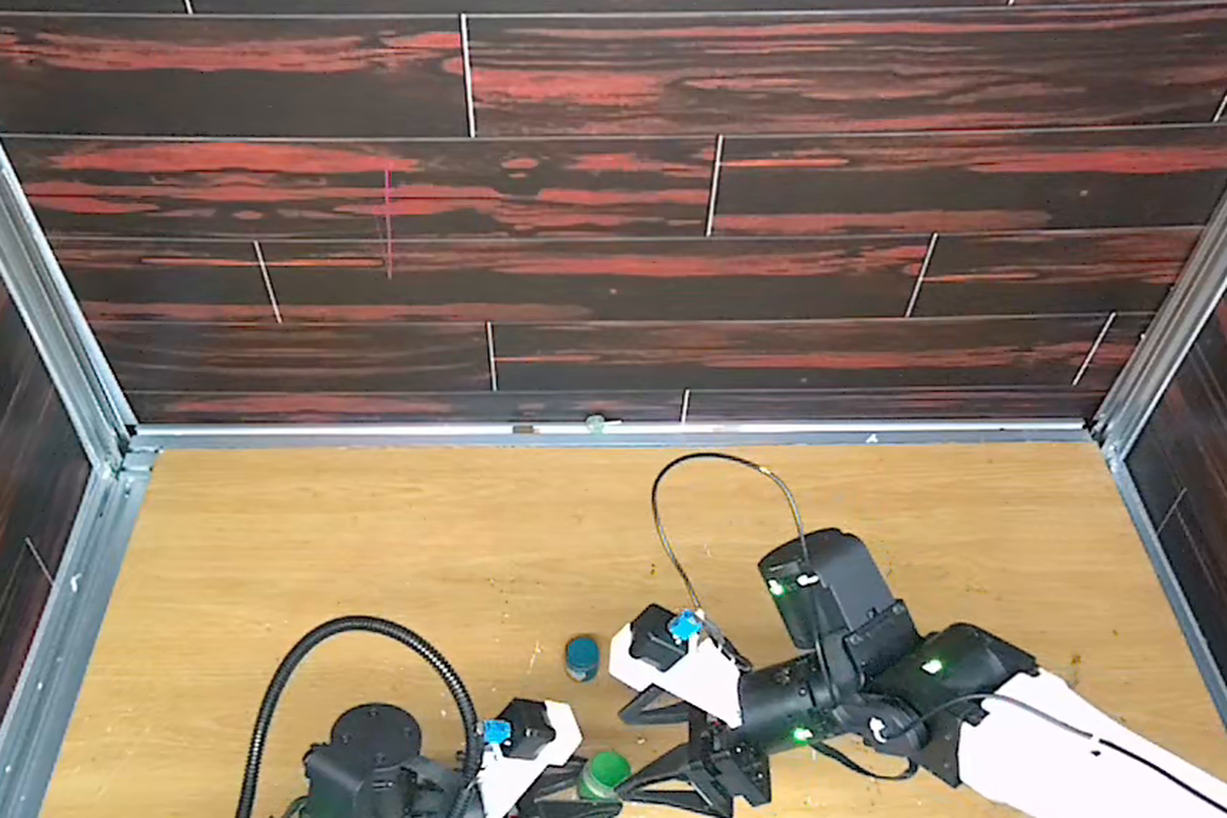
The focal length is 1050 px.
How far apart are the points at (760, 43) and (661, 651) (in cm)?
55.4
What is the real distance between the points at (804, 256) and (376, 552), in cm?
54.2
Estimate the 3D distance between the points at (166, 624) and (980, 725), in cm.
81.7
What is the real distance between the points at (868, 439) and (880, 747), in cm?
71.2
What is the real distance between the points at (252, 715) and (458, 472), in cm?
52.6
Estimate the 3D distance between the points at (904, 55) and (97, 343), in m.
0.874
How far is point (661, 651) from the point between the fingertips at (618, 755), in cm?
14.0
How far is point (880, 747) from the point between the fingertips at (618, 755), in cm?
21.4
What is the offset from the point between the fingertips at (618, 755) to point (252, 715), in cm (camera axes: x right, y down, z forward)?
-25.4, -3.4, -3.1
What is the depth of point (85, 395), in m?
1.172
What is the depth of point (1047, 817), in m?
0.544
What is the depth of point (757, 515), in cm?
117.9
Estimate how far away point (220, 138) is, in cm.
95.2
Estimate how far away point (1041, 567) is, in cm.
110.6
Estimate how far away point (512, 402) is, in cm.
124.3
